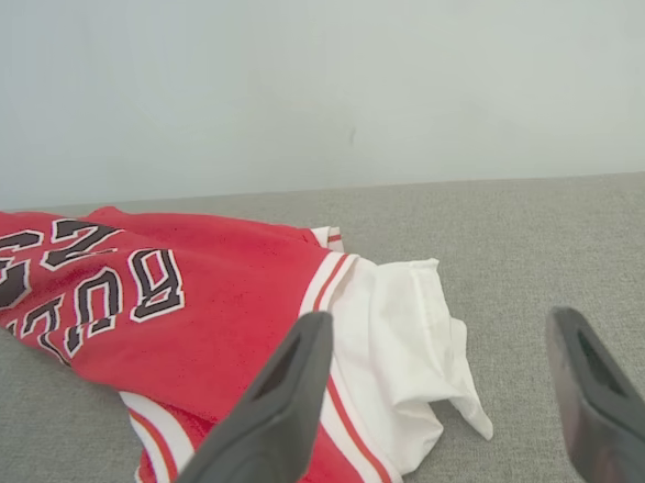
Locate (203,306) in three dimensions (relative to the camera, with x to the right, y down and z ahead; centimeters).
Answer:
(-5.9, 3.4, 29.5)

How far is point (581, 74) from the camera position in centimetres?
54.2

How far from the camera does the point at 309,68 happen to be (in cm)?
62.5

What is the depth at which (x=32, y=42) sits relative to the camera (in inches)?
27.44

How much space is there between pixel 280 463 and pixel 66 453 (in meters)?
0.23

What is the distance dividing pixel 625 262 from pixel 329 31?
415mm

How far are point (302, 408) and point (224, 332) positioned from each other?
0.19m

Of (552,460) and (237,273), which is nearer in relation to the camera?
(552,460)

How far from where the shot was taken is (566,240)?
336 mm

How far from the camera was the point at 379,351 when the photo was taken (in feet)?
0.77

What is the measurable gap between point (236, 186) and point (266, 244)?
397 mm

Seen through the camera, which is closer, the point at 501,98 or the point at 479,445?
the point at 479,445

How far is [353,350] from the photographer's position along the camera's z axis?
0.25m

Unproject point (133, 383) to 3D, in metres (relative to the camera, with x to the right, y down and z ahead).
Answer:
(-0.083, 0.064, 0.259)

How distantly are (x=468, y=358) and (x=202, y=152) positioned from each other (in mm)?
519

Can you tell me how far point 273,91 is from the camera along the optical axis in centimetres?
64.8

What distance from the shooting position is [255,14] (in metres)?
0.61

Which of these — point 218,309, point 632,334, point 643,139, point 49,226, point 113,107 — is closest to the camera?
point 632,334

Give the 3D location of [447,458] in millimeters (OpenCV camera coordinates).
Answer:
(51, 92, 215)

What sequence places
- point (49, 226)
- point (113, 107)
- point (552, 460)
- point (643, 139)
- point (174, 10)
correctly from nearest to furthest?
point (552, 460) < point (49, 226) < point (643, 139) < point (174, 10) < point (113, 107)

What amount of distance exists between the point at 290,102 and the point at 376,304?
43.2 cm

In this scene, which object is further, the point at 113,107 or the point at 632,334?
the point at 113,107

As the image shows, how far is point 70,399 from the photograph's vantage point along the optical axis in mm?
299
